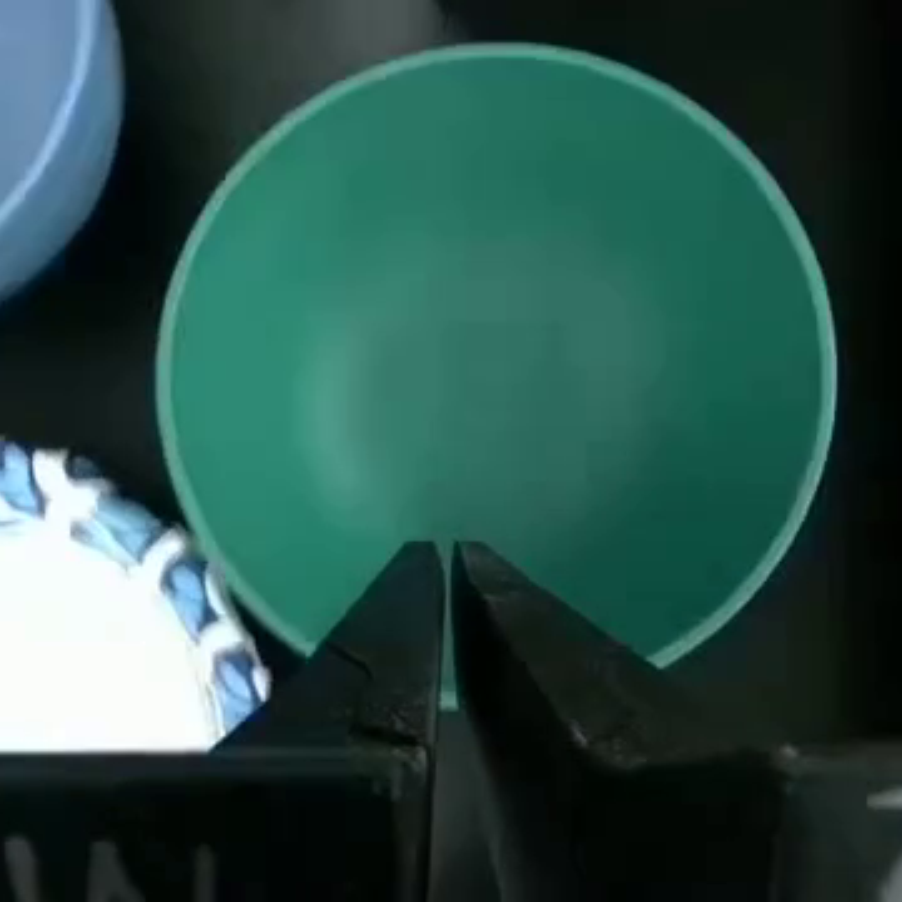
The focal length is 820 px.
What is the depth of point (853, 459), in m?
0.239
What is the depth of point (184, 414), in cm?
19.1
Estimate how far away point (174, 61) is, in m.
0.279
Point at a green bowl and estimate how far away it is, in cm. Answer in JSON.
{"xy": [499, 352], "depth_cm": 24.3}
